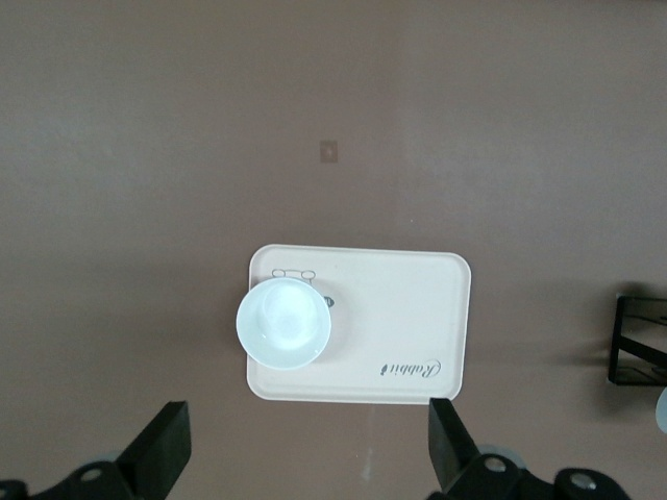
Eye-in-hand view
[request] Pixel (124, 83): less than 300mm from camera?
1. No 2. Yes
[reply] 1
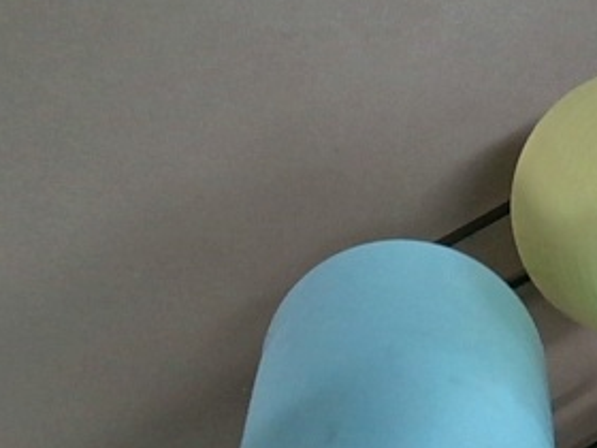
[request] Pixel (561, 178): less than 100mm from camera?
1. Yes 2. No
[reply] 2
